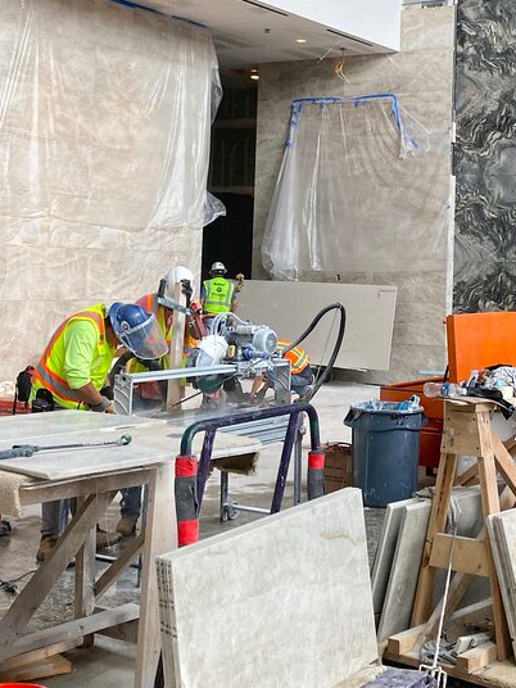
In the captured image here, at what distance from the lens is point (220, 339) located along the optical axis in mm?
5451

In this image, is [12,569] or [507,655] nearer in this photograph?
[507,655]

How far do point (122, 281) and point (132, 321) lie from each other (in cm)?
538

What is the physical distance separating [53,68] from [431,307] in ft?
16.2

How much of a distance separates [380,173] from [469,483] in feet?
23.9

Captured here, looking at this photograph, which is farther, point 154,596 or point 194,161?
point 194,161

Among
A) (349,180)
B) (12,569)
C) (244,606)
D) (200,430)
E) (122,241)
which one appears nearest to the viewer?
(244,606)

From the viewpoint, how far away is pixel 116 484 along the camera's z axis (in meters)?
3.43

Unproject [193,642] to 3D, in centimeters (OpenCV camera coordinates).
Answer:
(-15, 71, 278)

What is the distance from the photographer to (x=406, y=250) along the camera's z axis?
1234 centimetres

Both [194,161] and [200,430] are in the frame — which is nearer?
[200,430]

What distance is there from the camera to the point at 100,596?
4.58m

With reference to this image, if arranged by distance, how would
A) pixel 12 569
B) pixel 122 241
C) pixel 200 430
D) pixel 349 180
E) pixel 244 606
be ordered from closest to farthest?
pixel 244 606
pixel 200 430
pixel 12 569
pixel 122 241
pixel 349 180

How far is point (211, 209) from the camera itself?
1153 centimetres

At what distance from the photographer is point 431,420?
645 cm

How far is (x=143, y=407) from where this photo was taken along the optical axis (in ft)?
19.2

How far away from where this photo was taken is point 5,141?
9.42 m

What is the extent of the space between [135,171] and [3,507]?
7.87 meters

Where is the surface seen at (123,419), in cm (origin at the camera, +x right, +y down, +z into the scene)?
(-49, 27, 416)

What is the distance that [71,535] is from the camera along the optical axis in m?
3.76

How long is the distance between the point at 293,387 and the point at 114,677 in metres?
2.25

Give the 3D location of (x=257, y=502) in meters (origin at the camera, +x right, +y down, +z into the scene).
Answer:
(0.00, 0.90, 6.51)

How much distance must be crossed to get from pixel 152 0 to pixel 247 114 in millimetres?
7427
